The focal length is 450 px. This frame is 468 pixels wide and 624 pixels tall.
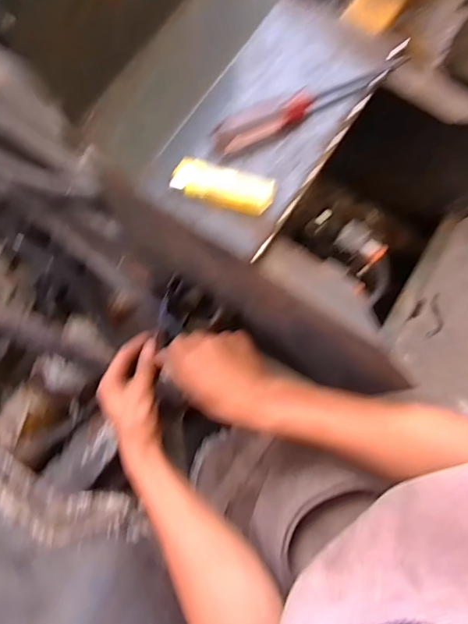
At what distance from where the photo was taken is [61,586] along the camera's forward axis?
533 millimetres

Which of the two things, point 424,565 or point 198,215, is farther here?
point 198,215

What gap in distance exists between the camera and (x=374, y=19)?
818 mm

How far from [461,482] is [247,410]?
0.201 m

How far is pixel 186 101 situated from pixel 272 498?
1.390 feet

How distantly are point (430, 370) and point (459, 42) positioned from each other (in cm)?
99.9

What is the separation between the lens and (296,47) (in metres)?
0.401

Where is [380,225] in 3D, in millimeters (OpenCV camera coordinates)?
(214, -127, 650)

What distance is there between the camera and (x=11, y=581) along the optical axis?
1.665 ft

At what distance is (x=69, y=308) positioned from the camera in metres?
1.103

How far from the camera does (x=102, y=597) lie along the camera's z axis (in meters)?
0.503

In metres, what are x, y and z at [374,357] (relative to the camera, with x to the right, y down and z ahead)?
(0.112, 0.036, 0.359)

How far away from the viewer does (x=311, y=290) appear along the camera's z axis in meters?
0.355

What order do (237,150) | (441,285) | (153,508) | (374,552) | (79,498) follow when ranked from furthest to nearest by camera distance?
1. (441,285)
2. (79,498)
3. (153,508)
4. (237,150)
5. (374,552)

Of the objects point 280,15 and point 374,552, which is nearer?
point 374,552

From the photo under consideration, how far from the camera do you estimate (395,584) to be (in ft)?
0.985

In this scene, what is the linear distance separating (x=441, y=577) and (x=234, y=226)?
27.4cm

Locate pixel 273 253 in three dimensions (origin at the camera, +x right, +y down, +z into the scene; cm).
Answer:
(3.2, -4.8, 35.7)

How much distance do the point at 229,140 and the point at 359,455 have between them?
291 millimetres

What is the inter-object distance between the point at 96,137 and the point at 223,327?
28.3 centimetres

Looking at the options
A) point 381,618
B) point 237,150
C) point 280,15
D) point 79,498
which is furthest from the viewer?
point 79,498

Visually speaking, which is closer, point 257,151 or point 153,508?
point 257,151

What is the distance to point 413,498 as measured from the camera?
314 millimetres
